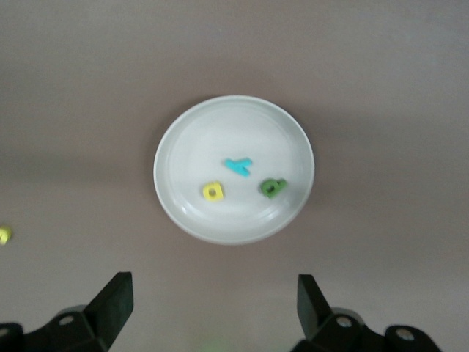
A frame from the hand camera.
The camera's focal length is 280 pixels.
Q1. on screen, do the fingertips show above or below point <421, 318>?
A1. above

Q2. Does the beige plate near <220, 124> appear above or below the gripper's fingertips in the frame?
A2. above

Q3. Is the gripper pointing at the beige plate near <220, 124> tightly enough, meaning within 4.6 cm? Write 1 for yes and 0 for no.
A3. 0

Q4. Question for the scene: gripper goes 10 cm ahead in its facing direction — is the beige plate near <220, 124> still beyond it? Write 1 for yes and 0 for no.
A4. 1

